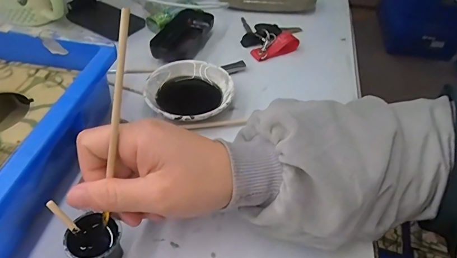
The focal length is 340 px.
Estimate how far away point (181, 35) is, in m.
0.438
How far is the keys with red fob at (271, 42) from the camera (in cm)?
46.9
